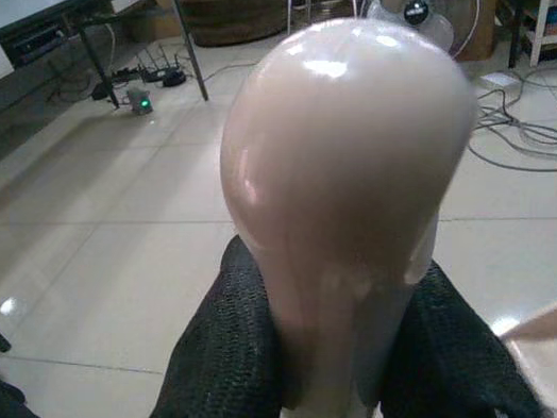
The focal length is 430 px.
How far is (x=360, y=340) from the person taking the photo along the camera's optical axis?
60 millimetres

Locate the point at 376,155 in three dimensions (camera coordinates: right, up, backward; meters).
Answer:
(0.013, 0.007, -0.057)

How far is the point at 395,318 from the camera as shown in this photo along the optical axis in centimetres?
6.1

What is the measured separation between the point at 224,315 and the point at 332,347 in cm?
1.7

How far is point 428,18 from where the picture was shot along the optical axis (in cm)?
149.7

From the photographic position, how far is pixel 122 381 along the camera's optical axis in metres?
0.908

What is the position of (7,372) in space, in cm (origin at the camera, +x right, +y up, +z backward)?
(-62.0, -37.6, -99.3)

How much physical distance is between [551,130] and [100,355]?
1.385 meters

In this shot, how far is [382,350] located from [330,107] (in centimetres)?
3.6

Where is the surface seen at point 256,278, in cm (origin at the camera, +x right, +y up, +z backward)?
(-0.3, -1.1, -6.8)

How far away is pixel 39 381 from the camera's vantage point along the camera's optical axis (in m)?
0.953

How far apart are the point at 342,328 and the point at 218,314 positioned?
0.063 feet

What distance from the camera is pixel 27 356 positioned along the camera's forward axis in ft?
3.338

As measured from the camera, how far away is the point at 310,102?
57 millimetres

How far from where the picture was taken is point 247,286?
0.068 meters

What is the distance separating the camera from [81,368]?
95.4cm

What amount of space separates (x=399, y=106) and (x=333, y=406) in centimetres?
5.0
